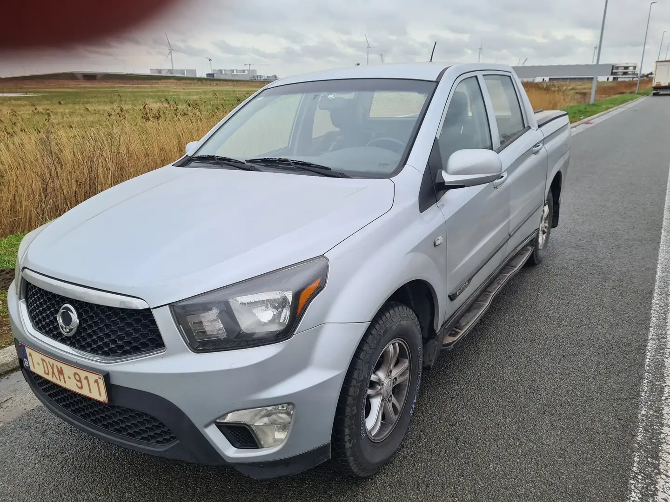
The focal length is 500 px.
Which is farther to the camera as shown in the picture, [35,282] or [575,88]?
[575,88]

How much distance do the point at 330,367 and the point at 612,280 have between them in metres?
3.53

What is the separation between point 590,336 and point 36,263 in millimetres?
3303

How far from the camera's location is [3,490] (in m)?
2.19

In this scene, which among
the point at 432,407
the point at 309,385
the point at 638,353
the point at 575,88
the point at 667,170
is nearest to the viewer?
the point at 309,385

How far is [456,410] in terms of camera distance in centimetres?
266

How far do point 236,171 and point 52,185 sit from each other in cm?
408

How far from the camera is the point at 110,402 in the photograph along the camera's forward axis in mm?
1764

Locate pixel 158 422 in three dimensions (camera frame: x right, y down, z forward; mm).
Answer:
(-629, 612, 1779)

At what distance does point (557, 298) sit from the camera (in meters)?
4.03

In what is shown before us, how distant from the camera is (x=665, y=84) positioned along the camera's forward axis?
1978 inches

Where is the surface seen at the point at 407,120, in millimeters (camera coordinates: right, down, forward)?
(399, -718, 2740)

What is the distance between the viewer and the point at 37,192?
18.7ft

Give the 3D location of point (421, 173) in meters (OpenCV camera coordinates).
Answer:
(0.42, -0.38, 2.42)

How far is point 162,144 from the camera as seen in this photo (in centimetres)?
733

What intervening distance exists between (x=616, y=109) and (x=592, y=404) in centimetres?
2784

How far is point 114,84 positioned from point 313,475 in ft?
35.6

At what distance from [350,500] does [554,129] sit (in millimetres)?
3816

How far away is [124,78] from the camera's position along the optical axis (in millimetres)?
11086

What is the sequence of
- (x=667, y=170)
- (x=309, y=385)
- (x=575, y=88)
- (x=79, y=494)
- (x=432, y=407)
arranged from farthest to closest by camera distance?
(x=575, y=88), (x=667, y=170), (x=432, y=407), (x=79, y=494), (x=309, y=385)

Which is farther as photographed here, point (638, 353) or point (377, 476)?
point (638, 353)

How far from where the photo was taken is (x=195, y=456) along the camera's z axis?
176 cm

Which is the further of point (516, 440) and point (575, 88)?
point (575, 88)
